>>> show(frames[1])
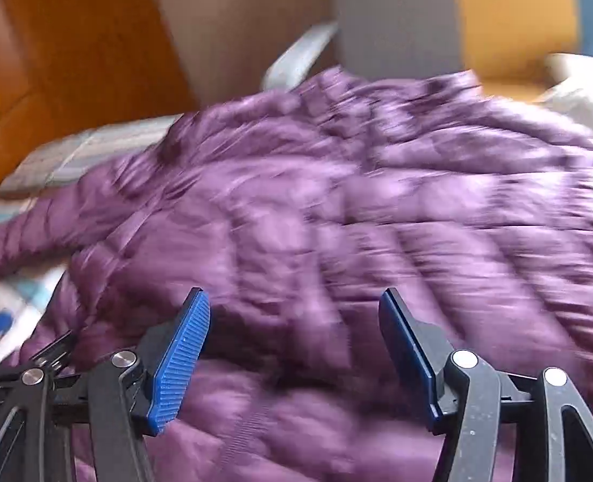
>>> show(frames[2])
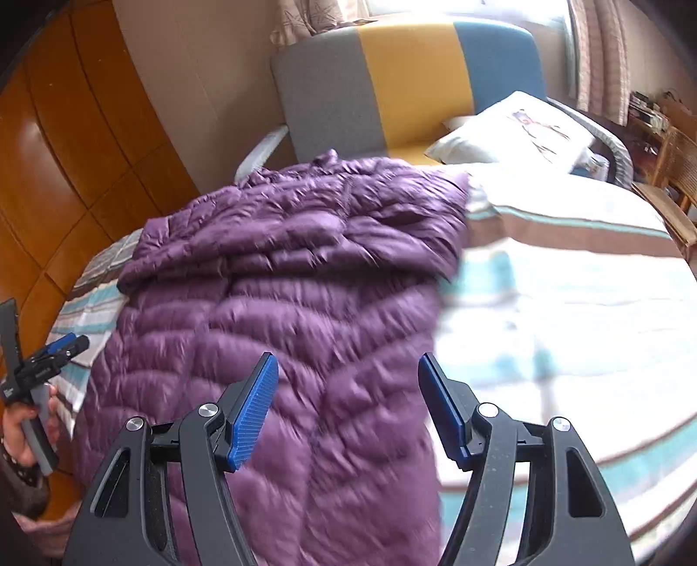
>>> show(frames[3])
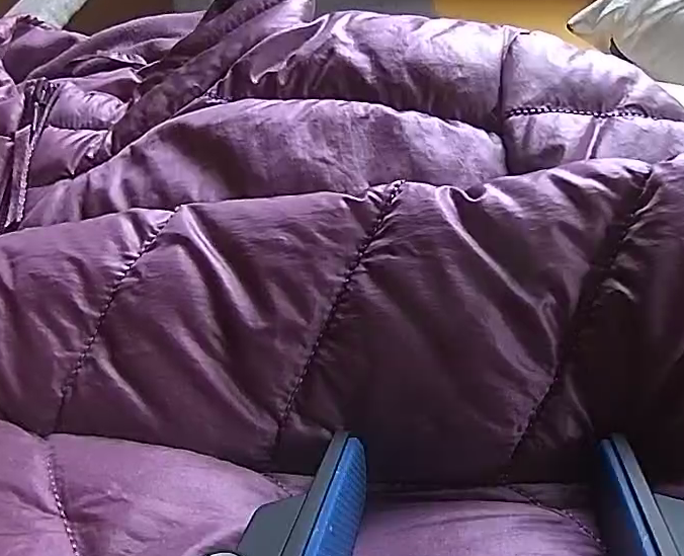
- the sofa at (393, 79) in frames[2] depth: 767 millimeters
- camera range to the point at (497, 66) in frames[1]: 720 millimeters
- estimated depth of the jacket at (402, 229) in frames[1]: 200 millimeters
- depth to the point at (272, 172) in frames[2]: 437 millimeters
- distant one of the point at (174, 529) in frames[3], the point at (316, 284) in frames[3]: the point at (316, 284) in frames[3]
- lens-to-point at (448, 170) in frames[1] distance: 226 millimeters
